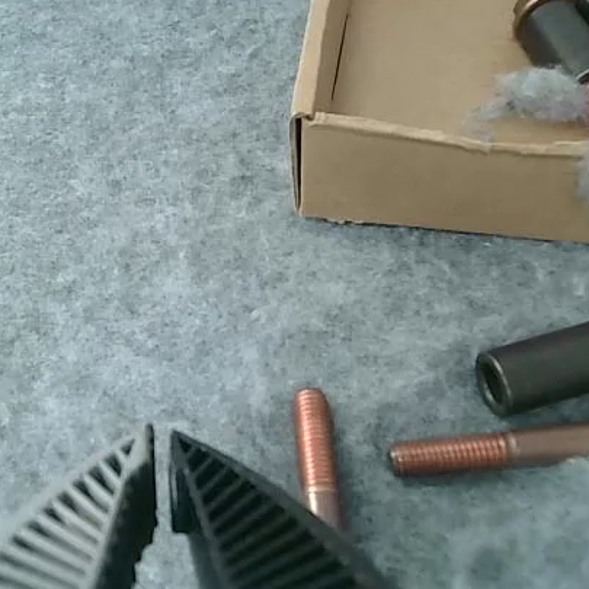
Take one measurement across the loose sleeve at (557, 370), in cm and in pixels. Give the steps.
Real span ≈ 1.6 cm
Opposite edges: (547, 333), (565, 399)
Span in pixels = √((565 - 547)² + (399 - 333)²) = 68 px
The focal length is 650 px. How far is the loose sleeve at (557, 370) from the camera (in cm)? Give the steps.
Distance from the camera = focal length · real span / span in pixels = 650 · 1.6 / 68 = 15.3 cm
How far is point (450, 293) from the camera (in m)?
0.184
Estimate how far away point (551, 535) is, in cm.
15.2
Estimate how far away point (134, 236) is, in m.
0.212
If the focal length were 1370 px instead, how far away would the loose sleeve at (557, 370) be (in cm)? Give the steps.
Distance from the camera = focal length · real span / span in pixels = 1370 · 1.6 / 68 = 32.2 cm
